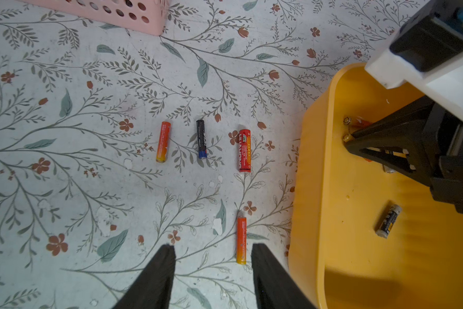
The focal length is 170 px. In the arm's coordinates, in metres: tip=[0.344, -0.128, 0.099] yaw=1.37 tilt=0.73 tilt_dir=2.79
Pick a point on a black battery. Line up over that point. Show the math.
Black battery: at (388, 221)
Spot straight below the gripper: (206, 228)
Gap right in the image ≈ 0.210 m
Gap up in the image ≈ 0.005 m
Image right, in the arm's axes = (cos(yaw), sin(yaw)) = (cos(1.37), sin(1.37)) = (0.199, 0.980)
Image up, in the arm's axes = (-sin(yaw), cos(yaw)) = (-0.980, 0.199)
Move = gap right × image right + gap up × image up = 0.210 × (0.199, 0.980) + 0.005 × (-0.980, 0.199) = (0.037, 0.207) m
Target = tip + move = (0.344, -0.128) + (0.037, 0.207) = (0.381, 0.079) m
Distance to move = √(0.037² + 0.207²) = 0.210 m
Lined up already (within 0.02 m)? 0.210 ≥ 0.02, so no
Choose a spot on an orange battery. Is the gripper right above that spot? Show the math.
Orange battery: at (241, 240)
Spot straight below the gripper: (206, 228)
Gap right in the image ≈ 0.037 m
Gap up in the image ≈ -0.011 m
Image right, in the arm's axes = (cos(yaw), sin(yaw)) = (cos(1.37), sin(1.37)) = (0.199, 0.980)
Image up, in the arm's axes = (-sin(yaw), cos(yaw)) = (-0.980, 0.199)
Move = gap right × image right + gap up × image up = 0.037 × (0.199, 0.980) + (-0.011) × (-0.980, 0.199) = (0.018, 0.034) m
Target = tip + move = (0.344, -0.128) + (0.018, 0.034) = (0.362, -0.094) m
Distance to move = √(0.018² + 0.034²) = 0.038 m
Lined up (within 0.02 m)? 0.038 ≥ 0.02, so no
